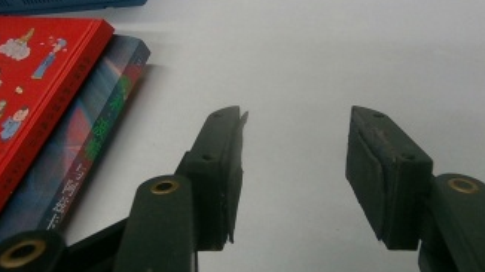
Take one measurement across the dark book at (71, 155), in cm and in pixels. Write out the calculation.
Physical size ≈ 3.0 cm
Opposite edges: (48, 140), (89, 167)
Apparent size = √((89 - 48)² + (167 - 140)²) = 49 px
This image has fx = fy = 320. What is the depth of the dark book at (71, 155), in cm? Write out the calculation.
Distance = focal length · physical size / apparent size = 320 · 3.0 / 49 = 19.6 cm
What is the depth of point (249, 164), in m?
0.18
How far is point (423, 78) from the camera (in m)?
0.17
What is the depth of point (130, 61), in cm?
21.6
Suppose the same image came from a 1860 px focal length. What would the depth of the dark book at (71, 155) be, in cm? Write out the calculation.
Distance = focal length · physical size / apparent size = 1860 · 3.0 / 49 = 113.9 cm
